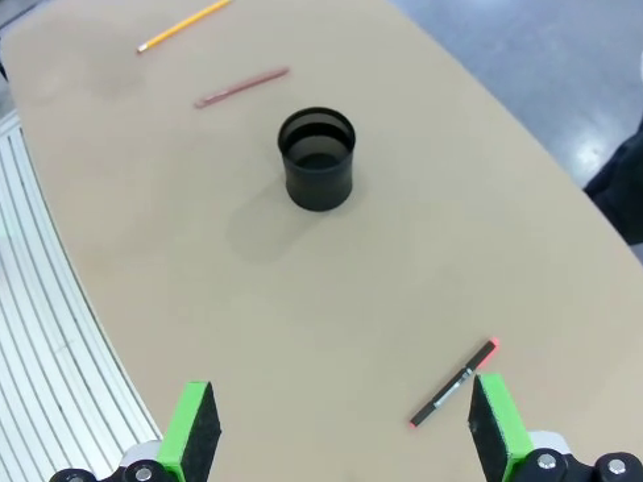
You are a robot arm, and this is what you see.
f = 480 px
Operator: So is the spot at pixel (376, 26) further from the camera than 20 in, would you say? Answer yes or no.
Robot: yes
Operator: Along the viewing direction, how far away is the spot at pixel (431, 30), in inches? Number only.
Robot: 76.3
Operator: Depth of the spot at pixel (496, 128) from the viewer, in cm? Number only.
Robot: 61.6
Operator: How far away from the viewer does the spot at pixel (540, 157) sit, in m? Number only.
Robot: 0.598
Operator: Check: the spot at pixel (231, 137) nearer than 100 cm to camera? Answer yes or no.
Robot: yes
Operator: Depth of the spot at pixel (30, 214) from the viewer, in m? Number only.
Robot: 0.737
